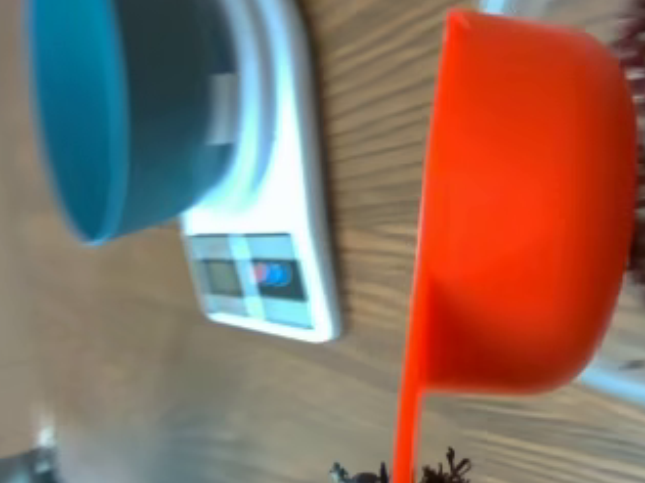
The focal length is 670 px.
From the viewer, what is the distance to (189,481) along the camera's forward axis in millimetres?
606

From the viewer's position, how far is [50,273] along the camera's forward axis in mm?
944

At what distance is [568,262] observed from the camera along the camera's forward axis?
95 millimetres

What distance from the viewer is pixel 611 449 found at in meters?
0.229

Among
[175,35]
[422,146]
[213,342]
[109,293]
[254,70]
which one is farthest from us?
[109,293]

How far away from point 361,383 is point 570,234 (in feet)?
0.910

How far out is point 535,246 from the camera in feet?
0.311

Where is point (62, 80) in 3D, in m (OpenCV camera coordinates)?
(-0.157, -0.098, 0.438)

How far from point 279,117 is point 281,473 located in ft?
0.800

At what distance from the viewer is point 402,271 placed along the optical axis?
31.8cm

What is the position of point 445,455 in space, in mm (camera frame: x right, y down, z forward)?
(59, 101, 307)

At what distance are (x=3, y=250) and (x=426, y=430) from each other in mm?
950

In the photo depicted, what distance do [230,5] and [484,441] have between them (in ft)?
0.802

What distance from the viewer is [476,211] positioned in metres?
0.095

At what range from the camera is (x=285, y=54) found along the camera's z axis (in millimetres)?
342

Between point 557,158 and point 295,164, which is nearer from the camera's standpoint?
point 557,158

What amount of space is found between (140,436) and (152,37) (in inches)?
20.03

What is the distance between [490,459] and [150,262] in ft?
1.341

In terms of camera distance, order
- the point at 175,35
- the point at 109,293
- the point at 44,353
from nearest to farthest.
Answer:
the point at 175,35 → the point at 109,293 → the point at 44,353

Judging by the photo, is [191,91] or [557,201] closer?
[557,201]

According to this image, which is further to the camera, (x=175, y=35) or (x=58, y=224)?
(x=58, y=224)

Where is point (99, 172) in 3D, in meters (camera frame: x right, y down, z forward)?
(-0.135, -0.042, 0.434)

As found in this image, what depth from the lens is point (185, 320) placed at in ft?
1.847
